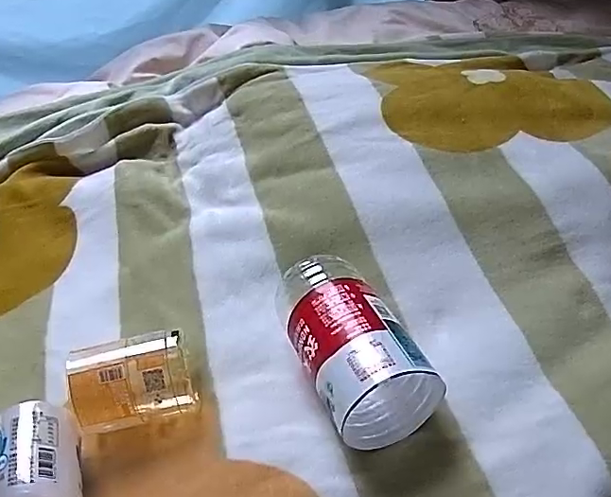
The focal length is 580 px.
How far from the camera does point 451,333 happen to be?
0.385 m

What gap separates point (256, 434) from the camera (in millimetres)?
345

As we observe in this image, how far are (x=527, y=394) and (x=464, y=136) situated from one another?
0.867ft

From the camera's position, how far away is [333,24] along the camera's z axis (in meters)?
0.838

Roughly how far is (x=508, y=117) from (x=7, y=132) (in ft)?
1.877

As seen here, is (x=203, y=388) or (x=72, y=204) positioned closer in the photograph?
(x=203, y=388)

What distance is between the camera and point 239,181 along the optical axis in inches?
21.05

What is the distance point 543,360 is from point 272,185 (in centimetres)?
27.6

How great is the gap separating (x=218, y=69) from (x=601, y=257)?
0.469 metres

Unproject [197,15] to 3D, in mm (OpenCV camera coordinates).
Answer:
(-198, -443, 1015)

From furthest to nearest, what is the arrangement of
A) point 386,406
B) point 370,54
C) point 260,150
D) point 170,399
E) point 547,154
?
point 370,54, point 260,150, point 547,154, point 170,399, point 386,406

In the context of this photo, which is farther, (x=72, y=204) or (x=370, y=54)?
(x=370, y=54)

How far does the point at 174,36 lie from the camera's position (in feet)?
2.785

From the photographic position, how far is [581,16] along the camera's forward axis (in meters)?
0.845

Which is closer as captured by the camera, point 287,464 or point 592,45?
point 287,464

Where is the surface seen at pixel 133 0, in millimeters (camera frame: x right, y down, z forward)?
(-309, -472, 974)

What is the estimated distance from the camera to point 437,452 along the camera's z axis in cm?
31.9

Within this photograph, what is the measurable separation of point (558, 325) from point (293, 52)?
480 mm

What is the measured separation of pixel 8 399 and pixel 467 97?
49.3 cm

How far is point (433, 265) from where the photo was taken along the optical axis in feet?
1.406

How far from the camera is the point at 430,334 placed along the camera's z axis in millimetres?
387

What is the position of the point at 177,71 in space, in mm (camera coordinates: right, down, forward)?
(-161, -232, 711)

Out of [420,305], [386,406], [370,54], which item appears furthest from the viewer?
[370,54]
